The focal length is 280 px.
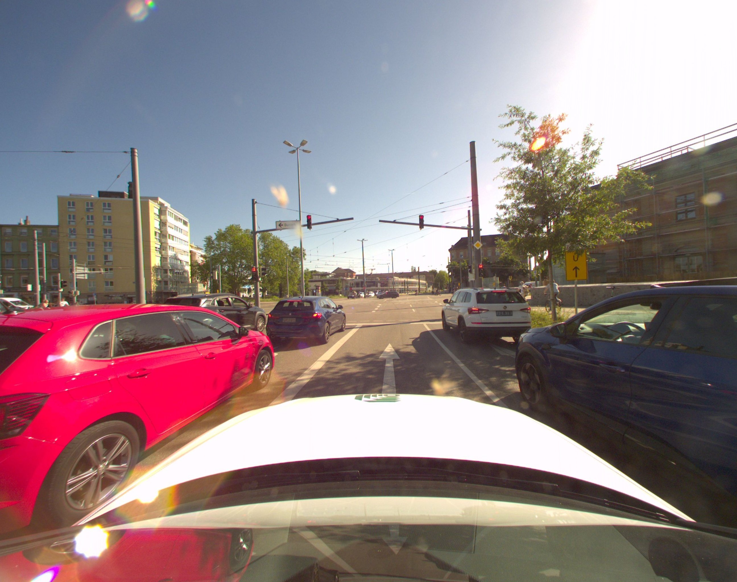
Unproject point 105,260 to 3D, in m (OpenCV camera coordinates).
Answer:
(-55.79, -5.97, 57.48)

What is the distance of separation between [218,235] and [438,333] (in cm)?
7172

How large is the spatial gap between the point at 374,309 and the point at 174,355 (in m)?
21.6

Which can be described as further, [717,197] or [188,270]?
[188,270]

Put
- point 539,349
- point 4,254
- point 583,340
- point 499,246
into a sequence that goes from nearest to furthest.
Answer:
point 583,340 → point 539,349 → point 499,246 → point 4,254

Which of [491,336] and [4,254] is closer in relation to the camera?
[491,336]

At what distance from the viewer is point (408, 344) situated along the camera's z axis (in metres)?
8.10

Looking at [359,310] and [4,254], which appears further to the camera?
[4,254]

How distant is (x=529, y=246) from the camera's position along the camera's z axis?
8.85 metres

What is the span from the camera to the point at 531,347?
350 centimetres

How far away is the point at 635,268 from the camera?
29.4 meters

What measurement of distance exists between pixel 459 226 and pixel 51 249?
79.7 meters

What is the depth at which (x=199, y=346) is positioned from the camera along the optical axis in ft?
10.0

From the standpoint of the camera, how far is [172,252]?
218 feet

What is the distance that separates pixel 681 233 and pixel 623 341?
35863 millimetres

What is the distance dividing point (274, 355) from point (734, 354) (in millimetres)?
5184

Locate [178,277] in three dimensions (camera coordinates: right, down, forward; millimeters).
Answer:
(-48798, -2850, 68821)

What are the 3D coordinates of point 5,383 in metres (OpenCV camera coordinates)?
(-2.16, 0.54, 1.62)

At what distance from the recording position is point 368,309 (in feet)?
84.5

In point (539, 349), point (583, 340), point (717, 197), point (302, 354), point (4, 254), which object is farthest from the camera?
point (4, 254)

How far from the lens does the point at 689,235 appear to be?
25234 millimetres

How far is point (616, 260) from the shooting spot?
3016 centimetres

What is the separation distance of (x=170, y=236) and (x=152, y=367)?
79934 mm
